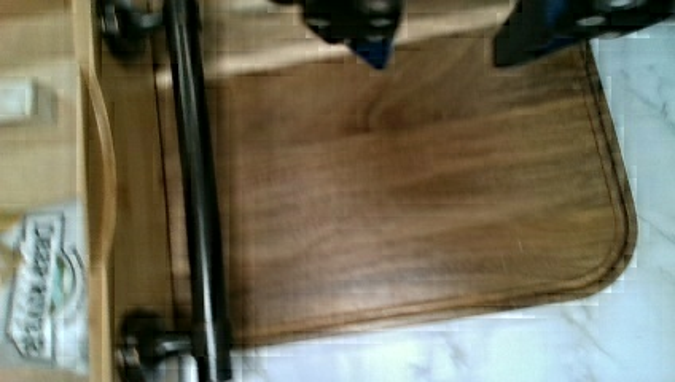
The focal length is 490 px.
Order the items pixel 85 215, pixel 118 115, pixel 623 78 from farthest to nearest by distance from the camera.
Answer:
pixel 623 78 → pixel 118 115 → pixel 85 215

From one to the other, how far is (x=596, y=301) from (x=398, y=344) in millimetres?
145

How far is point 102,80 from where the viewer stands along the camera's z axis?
0.31m

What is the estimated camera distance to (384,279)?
0.36 m

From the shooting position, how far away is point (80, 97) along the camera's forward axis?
0.30m

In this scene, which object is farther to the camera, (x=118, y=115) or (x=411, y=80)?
(x=411, y=80)

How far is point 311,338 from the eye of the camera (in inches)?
14.26

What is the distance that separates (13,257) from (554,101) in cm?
40.7

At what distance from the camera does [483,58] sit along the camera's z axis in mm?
388

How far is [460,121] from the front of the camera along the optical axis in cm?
38.2

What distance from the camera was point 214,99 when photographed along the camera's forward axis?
0.40 meters

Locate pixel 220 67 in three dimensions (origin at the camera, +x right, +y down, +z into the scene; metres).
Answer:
(-0.103, -0.097, 0.405)

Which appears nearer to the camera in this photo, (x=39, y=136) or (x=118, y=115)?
(x=118, y=115)

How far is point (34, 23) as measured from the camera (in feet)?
1.32

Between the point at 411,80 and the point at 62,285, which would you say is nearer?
the point at 62,285

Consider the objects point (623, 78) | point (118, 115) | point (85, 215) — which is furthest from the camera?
point (623, 78)

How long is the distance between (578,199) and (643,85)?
0.10 metres

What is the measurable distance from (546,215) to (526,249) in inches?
1.16

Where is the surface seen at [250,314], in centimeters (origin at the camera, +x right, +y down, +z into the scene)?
(-7.1, 9.6, 36.8)

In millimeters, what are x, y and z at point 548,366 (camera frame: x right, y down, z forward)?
(144, 129, 351)

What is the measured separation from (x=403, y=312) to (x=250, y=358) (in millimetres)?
119

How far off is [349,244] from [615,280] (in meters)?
0.19

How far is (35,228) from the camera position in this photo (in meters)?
0.34
